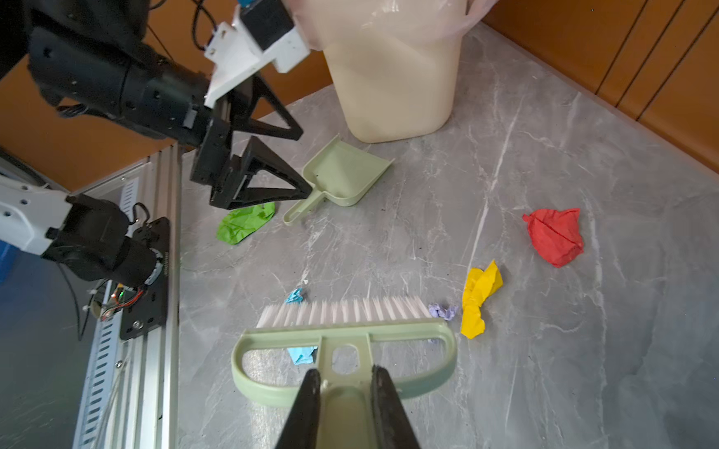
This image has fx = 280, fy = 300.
<question>Order the point at x=230, y=221 and the point at x=496, y=406 by distance to the camera: which is closest? Answer in a sentence.</question>
<answer>It's the point at x=496, y=406.</answer>
<question>Is the distance from the camera to the point at x=461, y=25 smaller than the distance from the camera to the point at x=450, y=177? (yes/no)</question>
<answer>Yes.</answer>
<question>Give me the depth of the point at x=357, y=122. Tell me briefly.</question>
<answer>Roughly 0.46 metres.</answer>
<question>Find the distance between the point at x=600, y=386 and the camera. Tell me briefly.</question>
<answer>Estimated at 0.28 metres.</answer>
<question>Camera distance of the point at x=366, y=368? Answer in a sentence.</question>
<answer>The camera is 0.09 metres from the point at x=366, y=368.</answer>
<question>How far apart are the point at x=496, y=406 and the point at x=366, y=368 in real space, point to point? Tell me briefly.</question>
<answer>Roughly 0.26 metres.</answer>
